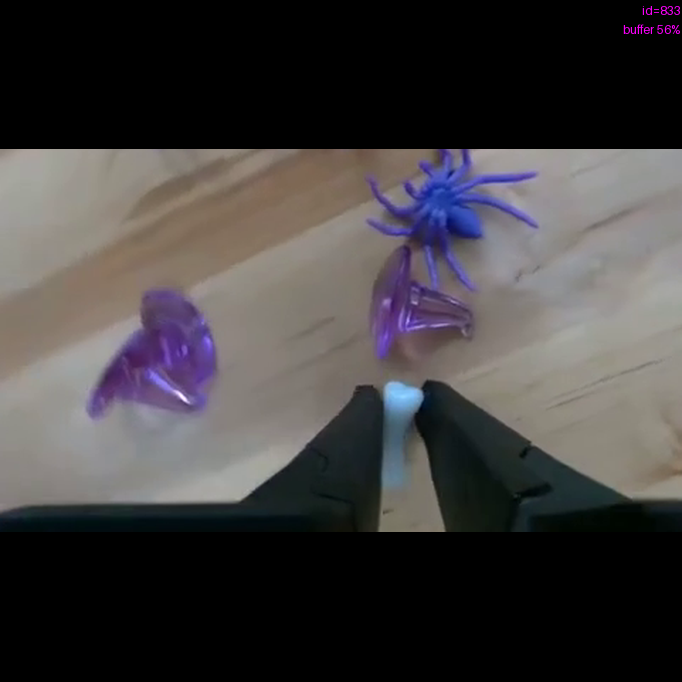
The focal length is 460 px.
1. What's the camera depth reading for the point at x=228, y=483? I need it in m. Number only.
0.106
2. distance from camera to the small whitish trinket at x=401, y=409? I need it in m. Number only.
0.095
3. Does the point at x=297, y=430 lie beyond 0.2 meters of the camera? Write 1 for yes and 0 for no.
0
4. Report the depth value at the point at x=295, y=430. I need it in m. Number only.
0.100
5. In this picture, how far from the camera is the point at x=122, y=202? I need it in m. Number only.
0.091
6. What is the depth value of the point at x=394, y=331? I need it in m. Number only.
0.091
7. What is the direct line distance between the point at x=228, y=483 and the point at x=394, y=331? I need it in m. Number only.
0.052
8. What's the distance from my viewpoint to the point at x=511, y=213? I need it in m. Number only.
0.085
